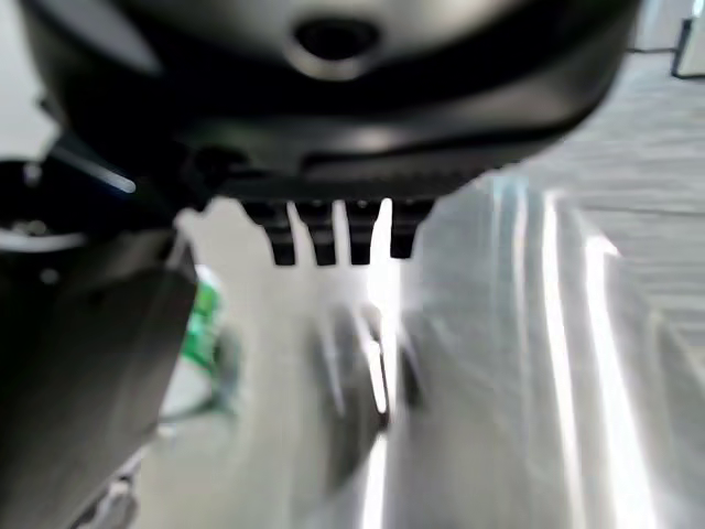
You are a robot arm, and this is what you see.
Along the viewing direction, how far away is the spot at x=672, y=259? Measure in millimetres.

The spot at x=672, y=259 sits about 220 millimetres away.

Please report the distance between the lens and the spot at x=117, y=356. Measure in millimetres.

Maybe 71 millimetres.

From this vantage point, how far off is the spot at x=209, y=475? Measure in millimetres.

Close to 139 millimetres.

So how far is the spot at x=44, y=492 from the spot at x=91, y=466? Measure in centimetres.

Looks like 1.0 centimetres.

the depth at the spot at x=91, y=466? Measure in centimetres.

The spot at x=91, y=466 sits about 7.9 centimetres away.

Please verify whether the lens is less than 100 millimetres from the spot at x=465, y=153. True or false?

true

